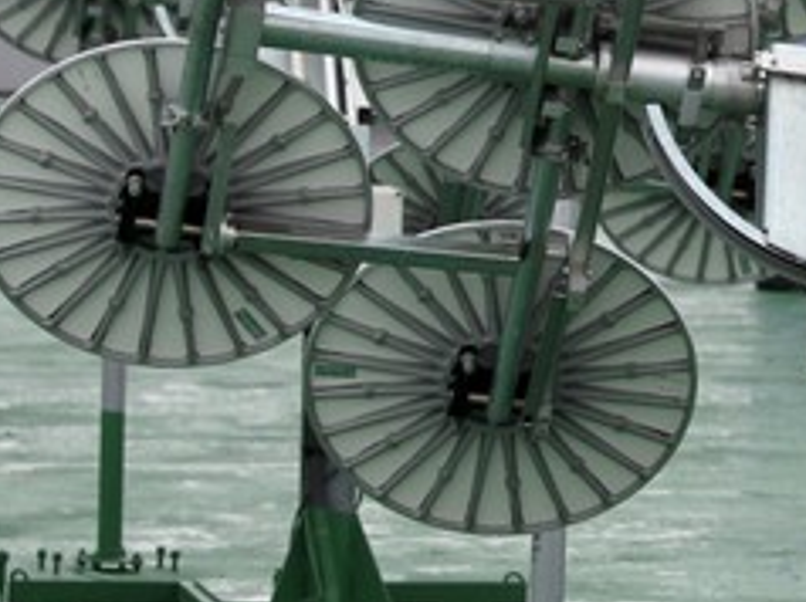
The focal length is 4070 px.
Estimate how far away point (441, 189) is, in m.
9.367
